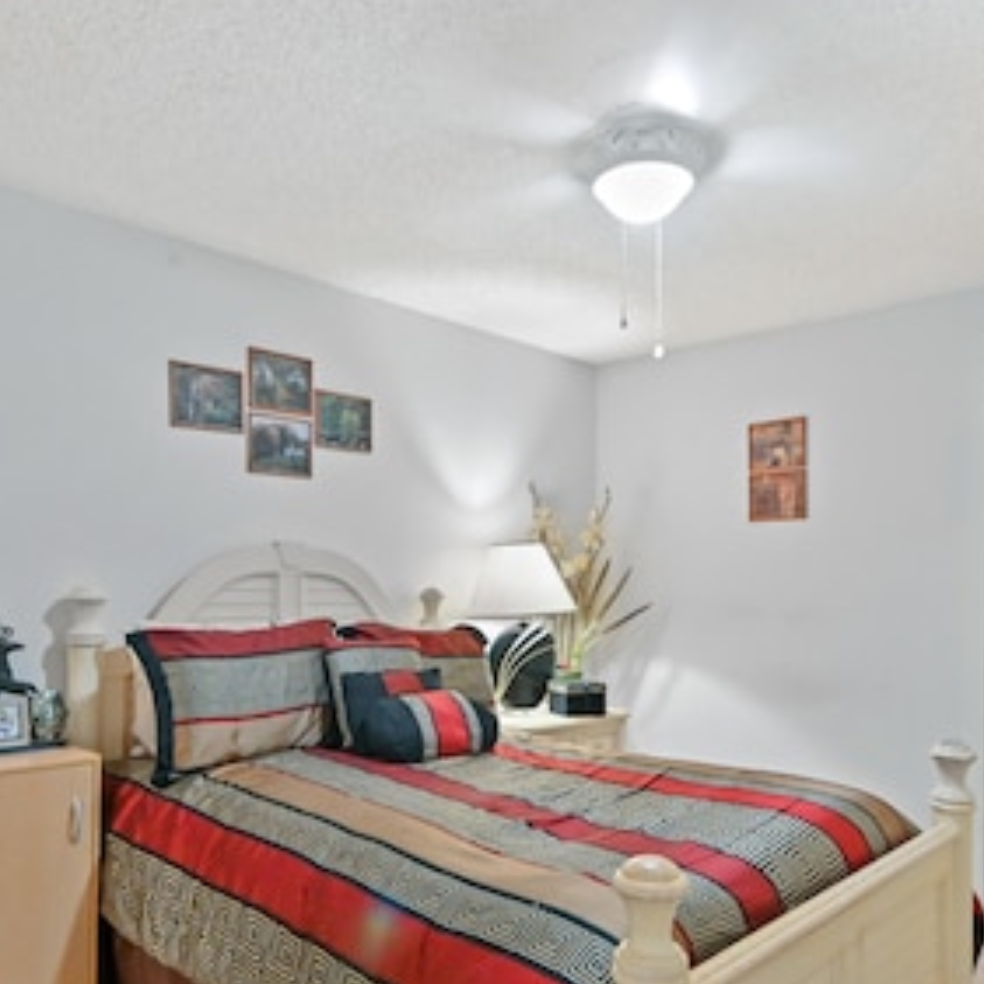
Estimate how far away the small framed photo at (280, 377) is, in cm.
334.6
